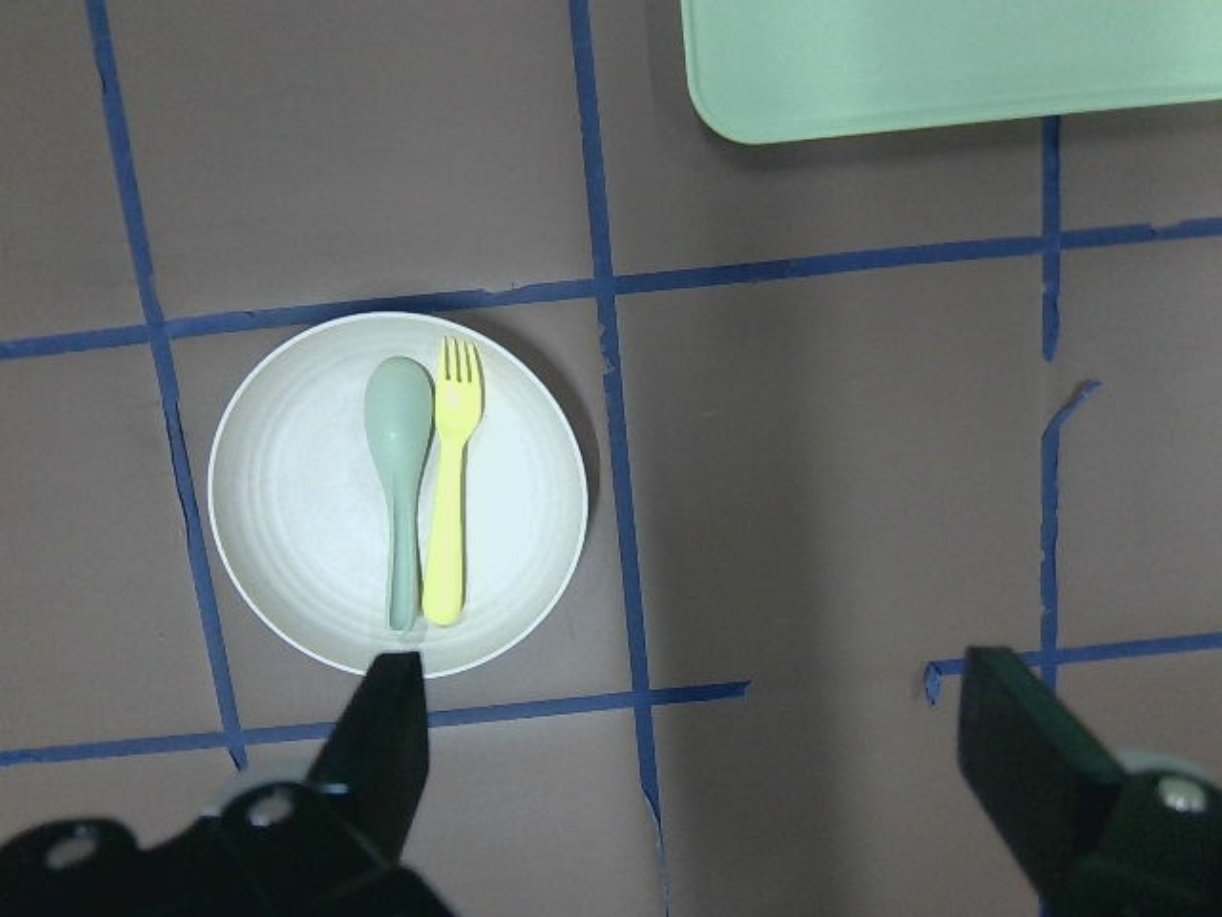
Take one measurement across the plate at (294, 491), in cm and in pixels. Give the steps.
Actual span ≈ 20.3 cm
Edges: (209, 494), (587, 494)
Span in pixels = 587 − 209 = 378 px
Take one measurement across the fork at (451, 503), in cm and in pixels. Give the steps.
Actual span ≈ 15.8 cm
Edges: (444, 624), (462, 342)
Span in pixels = √((462 − 444)² + (624 − 342)²) = 283 px
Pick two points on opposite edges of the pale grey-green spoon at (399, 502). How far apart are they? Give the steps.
Actual span ≈ 15.1 cm
Edges: (399, 358), (399, 629)
Span in pixels = 629 − 358 = 271 px
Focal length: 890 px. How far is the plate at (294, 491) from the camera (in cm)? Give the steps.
Distance = focal length × actual span ÷ span in pixels = 890 × 20.3 ÷ 378 = 47.8 cm
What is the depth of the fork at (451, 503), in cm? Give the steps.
Distance = focal length × actual span ÷ span in pixels = 890 × 15.8 ÷ 283 = 49.7 cm
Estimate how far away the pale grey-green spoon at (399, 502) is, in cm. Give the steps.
Distance = focal length × actual span ÷ span in pixels = 890 × 15.1 ÷ 271 = 49.6 cm
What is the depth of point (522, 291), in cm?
48.4
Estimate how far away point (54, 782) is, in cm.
53.2
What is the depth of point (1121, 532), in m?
0.52
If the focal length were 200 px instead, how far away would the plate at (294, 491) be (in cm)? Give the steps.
Distance = focal length × actual span ÷ span in pixels = 200 × 20.3 ÷ 378 = 10.7 cm
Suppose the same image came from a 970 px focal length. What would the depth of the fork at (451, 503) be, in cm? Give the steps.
Distance = focal length × actual span ÷ span in pixels = 970 × 15.8 ÷ 283 = 54.2 cm
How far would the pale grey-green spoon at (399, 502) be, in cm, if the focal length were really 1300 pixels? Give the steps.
Distance = focal length × actual span ÷ span in pixels = 1300 × 15.1 ÷ 271 = 72.4 cm
